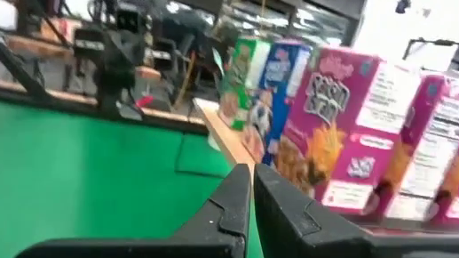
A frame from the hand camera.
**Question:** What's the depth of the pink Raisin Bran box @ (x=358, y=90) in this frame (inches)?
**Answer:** Approximately 7.5 in.

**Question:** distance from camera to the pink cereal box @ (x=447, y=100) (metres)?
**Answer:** Approximately 0.206 m.

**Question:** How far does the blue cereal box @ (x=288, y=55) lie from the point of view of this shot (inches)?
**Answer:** Approximately 10.9 in.

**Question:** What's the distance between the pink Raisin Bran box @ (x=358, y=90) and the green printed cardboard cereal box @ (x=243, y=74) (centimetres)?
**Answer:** Approximately 20.4 cm.

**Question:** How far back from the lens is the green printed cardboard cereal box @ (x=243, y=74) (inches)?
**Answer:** Approximately 14.9 in.

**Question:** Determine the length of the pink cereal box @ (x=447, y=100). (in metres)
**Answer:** Approximately 0.113 m.

